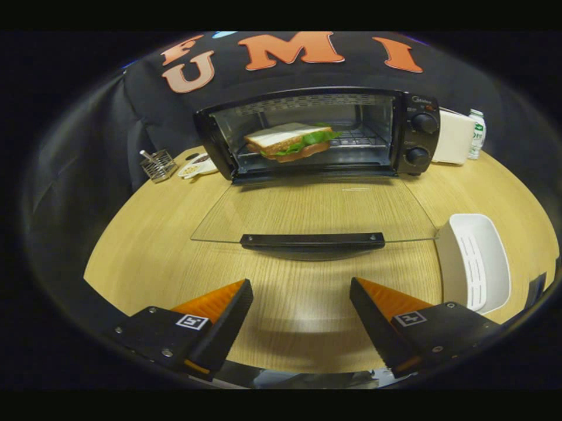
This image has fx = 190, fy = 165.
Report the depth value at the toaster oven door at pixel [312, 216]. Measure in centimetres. around 26.0 centimetres
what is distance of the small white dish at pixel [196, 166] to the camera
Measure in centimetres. around 50.3 centimetres
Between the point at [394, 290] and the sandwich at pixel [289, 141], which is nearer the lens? the point at [394, 290]
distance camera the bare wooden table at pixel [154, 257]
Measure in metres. around 0.266 metres
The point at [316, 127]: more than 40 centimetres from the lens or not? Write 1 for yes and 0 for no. 0
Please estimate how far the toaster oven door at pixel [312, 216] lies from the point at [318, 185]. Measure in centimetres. around 8.0 centimetres
